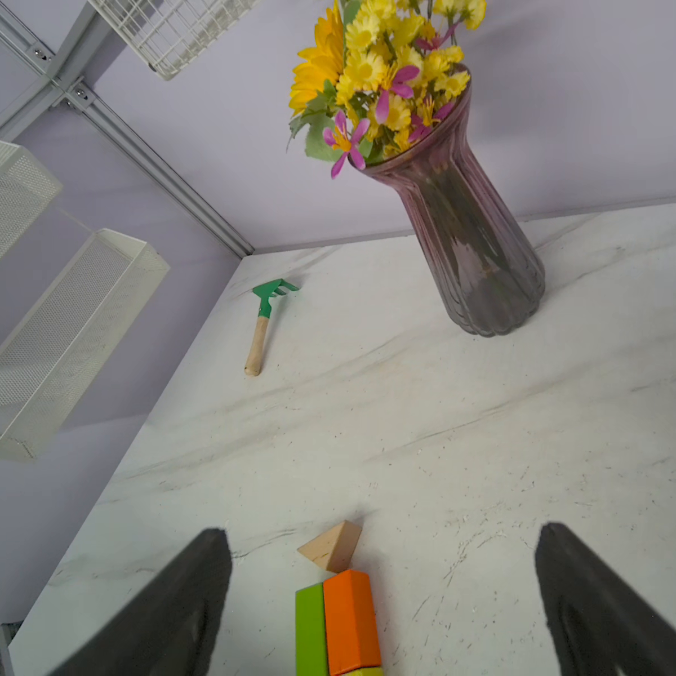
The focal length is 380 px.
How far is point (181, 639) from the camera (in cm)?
7.7
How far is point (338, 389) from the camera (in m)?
0.471
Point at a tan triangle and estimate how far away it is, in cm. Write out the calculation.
Pixel: (330, 550)
Edges: (315, 563), (359, 536)
Size in pixels = √((359 − 315)² + (563 − 536)²) = 52 px
True size ≈ 4.4 cm
Depth = focal length × true size ÷ size in pixels = 380 × 4.4 ÷ 52 = 32.2 cm
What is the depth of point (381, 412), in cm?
41.8
